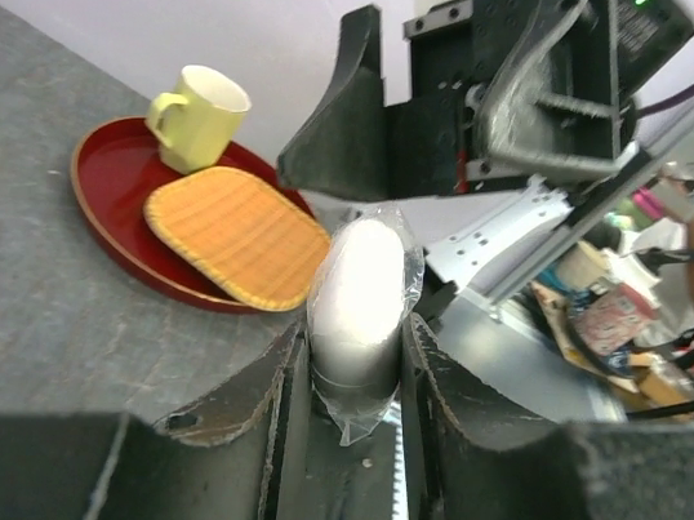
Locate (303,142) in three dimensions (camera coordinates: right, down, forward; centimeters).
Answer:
(-1.8, -4.8, 20.7)

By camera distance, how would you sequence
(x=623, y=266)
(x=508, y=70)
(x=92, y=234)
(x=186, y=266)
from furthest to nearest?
(x=623, y=266)
(x=186, y=266)
(x=92, y=234)
(x=508, y=70)

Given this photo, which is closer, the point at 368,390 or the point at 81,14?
the point at 368,390

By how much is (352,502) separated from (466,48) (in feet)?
1.257

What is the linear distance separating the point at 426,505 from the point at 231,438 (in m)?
0.036

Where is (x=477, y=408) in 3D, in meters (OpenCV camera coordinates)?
(0.021, 0.024, 0.081)

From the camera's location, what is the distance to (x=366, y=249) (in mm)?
140

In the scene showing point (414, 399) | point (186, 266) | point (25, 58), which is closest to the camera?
point (414, 399)

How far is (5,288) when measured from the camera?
410mm

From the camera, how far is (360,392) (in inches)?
5.17

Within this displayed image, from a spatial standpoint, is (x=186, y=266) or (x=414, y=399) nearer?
(x=414, y=399)

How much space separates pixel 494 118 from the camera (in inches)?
5.71

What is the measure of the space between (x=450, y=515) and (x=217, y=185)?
595 mm

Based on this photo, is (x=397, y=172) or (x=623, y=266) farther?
(x=623, y=266)

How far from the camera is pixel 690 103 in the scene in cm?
66.0

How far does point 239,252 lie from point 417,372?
476 mm

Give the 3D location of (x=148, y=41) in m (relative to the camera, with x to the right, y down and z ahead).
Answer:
(-0.274, -0.302, 0.704)

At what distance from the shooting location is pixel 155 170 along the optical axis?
609 mm

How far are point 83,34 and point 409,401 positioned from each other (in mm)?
787

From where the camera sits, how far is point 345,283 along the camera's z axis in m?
0.132

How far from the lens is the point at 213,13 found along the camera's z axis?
676 mm

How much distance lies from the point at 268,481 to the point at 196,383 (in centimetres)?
40.6

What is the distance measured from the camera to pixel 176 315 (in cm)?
48.5
